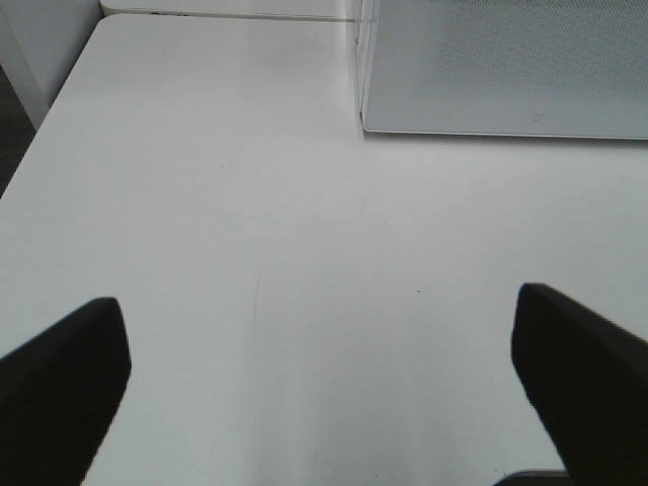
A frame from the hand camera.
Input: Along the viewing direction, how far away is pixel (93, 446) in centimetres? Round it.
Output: roughly 11 centimetres
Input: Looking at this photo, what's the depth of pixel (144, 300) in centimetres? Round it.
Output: roughly 41 centimetres
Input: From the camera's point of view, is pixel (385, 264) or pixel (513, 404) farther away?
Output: pixel (385, 264)
